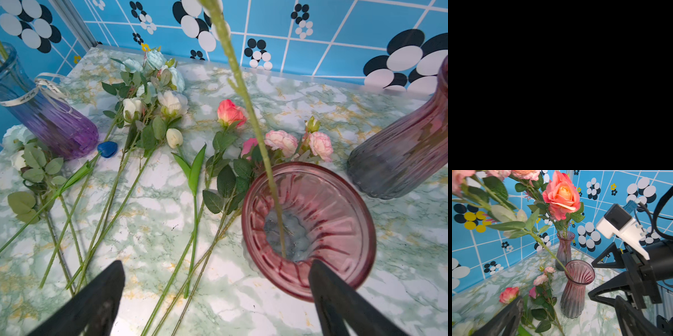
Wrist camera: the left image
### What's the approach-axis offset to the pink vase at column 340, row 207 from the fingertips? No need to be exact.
7 centimeters

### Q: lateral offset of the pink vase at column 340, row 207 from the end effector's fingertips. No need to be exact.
right 11 centimeters

